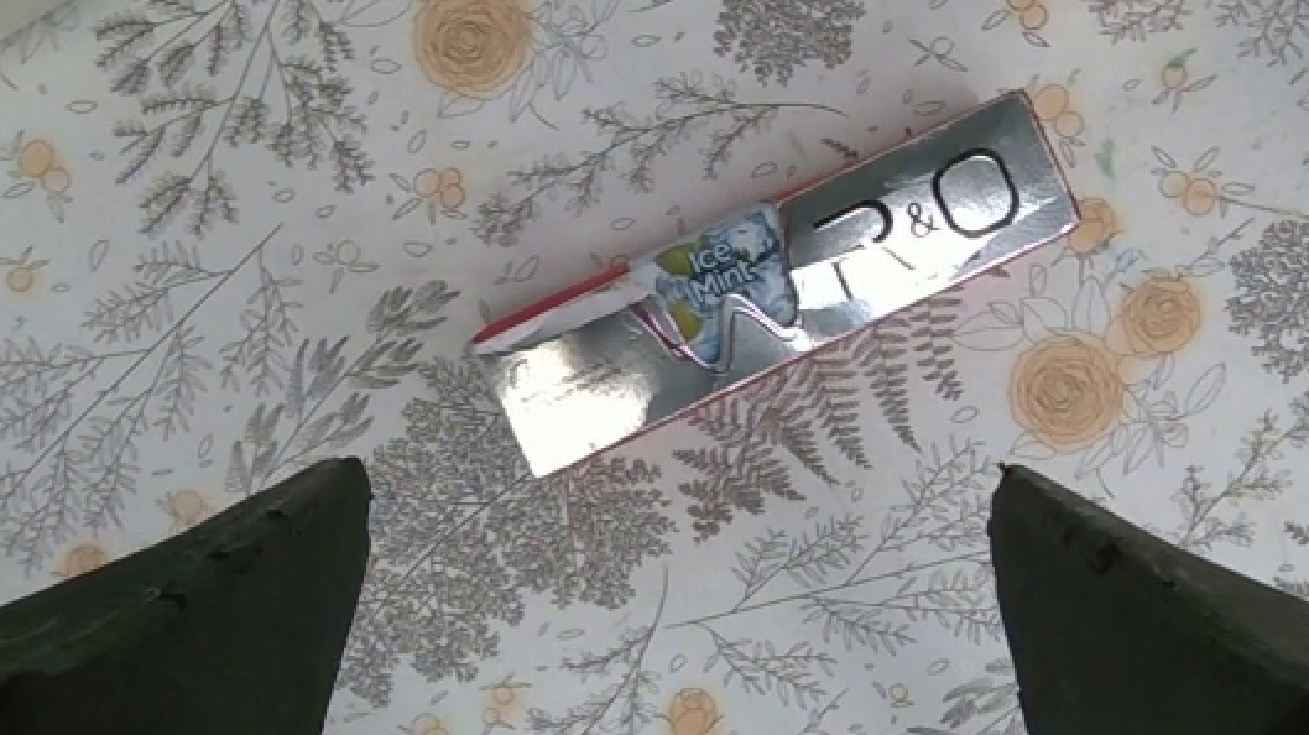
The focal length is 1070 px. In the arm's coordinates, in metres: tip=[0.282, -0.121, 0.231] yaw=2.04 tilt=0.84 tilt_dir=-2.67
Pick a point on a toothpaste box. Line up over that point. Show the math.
Toothpaste box: pixel (721, 308)
Going straight down, the gripper lands at: (682, 392)
Gap right in the image ≈ 0.011 m
Gap up in the image ≈ 0.027 m
Image right, in the arm's axes = (cos(yaw), sin(yaw)) = (cos(2.04), sin(2.04)) = (-0.452, 0.892)
Image up, in the arm's axes = (-sin(yaw), cos(yaw)) = (-0.892, -0.452)
Move = gap right * image right + gap up * image up = 0.011 * (-0.452, 0.892) + 0.027 * (-0.892, -0.452) = (-0.029, -0.002) m
Target = tip + move = (0.282, -0.121) + (-0.029, -0.002) = (0.253, -0.123) m
Distance to move = sqrt((-0.029)^2 + (-0.002)^2) = 0.029 m
Already lined up (within 0.02 m)? 0.029 >= 0.02, so no
